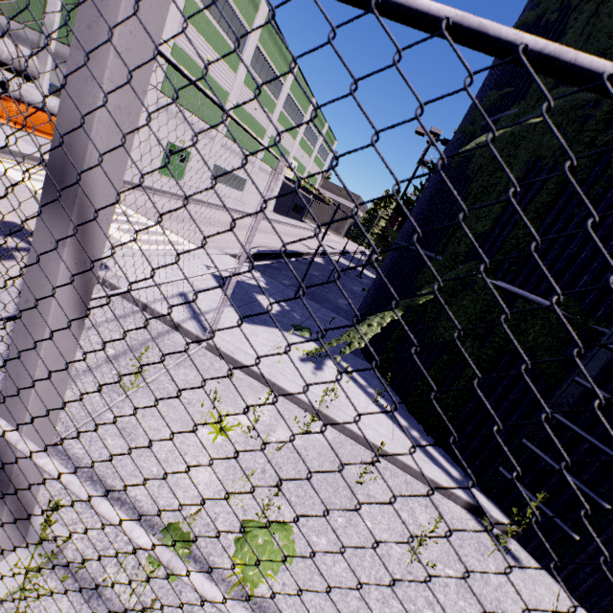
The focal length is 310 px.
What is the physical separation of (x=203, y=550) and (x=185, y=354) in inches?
105

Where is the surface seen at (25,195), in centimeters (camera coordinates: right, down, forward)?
(-713, -281, 777)

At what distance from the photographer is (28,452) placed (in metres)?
1.09

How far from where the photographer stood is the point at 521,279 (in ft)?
15.8

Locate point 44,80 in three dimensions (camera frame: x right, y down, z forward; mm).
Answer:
(-17748, -15282, 20766)

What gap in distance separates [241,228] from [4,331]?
52.9ft

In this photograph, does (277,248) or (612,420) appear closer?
(612,420)

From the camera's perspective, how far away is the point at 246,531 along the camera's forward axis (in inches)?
99.3

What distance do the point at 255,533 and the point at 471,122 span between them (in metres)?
9.40

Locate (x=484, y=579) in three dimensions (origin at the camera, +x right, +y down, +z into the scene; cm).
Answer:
(195, 300, 336)

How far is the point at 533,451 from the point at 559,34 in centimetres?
733

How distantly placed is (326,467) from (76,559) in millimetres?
2524

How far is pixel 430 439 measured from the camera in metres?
5.31

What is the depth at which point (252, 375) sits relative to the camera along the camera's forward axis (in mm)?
4816

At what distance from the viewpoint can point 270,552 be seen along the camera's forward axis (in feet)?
7.80

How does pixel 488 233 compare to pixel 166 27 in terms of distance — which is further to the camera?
pixel 166 27

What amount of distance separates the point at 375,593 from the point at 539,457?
8.73 ft

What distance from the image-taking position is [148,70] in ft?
3.79

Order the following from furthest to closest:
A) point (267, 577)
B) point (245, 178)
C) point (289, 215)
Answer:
point (289, 215) → point (245, 178) → point (267, 577)

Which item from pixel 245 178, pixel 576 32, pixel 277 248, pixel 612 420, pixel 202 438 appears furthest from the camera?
pixel 245 178

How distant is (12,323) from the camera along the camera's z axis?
379 centimetres

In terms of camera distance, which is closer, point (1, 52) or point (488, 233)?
point (488, 233)

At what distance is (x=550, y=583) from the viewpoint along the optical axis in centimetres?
374
